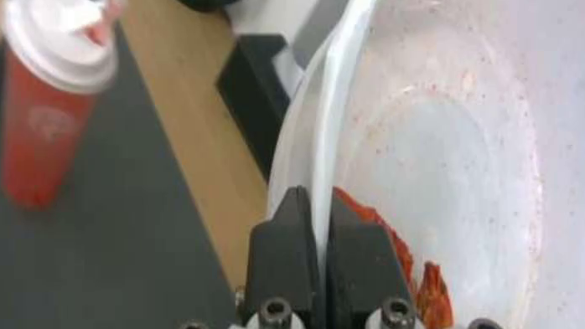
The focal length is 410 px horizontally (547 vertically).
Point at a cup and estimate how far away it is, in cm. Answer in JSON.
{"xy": [59, 70], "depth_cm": 34.8}
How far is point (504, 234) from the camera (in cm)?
22.3
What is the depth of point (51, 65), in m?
0.343
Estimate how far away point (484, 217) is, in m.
0.219
